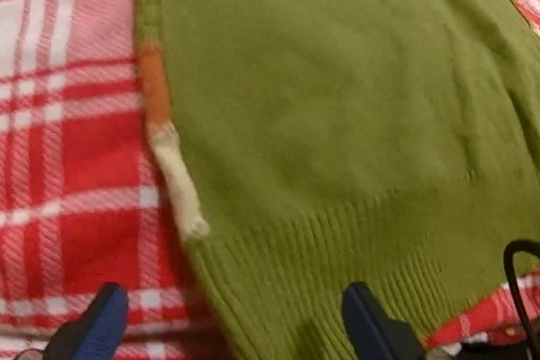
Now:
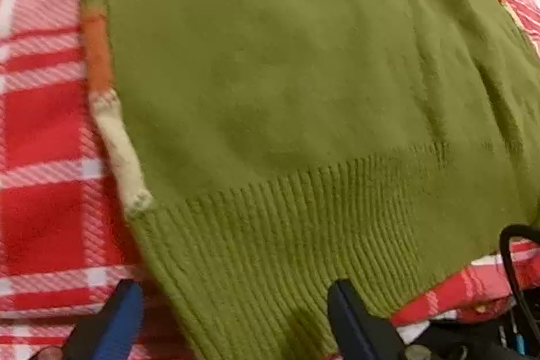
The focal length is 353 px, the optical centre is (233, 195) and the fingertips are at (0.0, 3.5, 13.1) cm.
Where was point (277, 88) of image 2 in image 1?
[322, 120]
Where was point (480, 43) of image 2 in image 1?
[510, 68]
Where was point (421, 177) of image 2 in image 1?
[456, 205]
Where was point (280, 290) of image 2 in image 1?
[324, 313]
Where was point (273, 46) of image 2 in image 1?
[317, 79]
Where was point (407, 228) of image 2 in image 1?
[442, 254]
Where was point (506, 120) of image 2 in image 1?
[536, 145]
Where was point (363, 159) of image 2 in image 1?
[402, 189]
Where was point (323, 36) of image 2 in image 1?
[363, 68]
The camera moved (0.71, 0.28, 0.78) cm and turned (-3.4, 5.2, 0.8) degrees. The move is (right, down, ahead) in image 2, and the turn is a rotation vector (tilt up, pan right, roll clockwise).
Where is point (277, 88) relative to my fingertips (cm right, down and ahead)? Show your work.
Match in image 1: (322, 120)
Lens distortion: too large to triangulate
Depth ≈ 13.7 cm
Right of the camera ≈ 1.8 cm
Down from the camera ≈ -4.3 cm
From the fingertips = (right, down, depth) - fingertips = (1.8, -4.3, 13.7) - (0.0, 3.5, 13.1) = (1.8, -7.8, 0.6) cm
Is that point where the fingertips would close? no
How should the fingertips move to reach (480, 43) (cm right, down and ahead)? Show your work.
Match in image 1: (510, 68)
Lens distortion: too large to triangulate
Depth ≈ 20.0 cm
Right of the camera ≈ 18.7 cm
Down from the camera ≈ -11.4 cm
From the fingertips = (right, down, depth) - fingertips = (18.7, -11.4, 20.0) - (0.0, 3.5, 13.1) = (18.7, -14.9, 6.9) cm
Is that point where the fingertips would close? no
